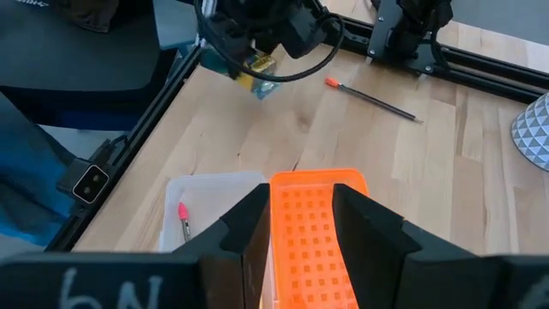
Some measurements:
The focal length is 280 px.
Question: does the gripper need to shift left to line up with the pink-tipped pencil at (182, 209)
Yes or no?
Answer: yes

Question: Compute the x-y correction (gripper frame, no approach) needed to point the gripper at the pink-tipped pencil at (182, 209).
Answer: 13.4 centimeters left, 14.7 centimeters down

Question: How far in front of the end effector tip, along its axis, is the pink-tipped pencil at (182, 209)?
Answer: 23.7 centimeters

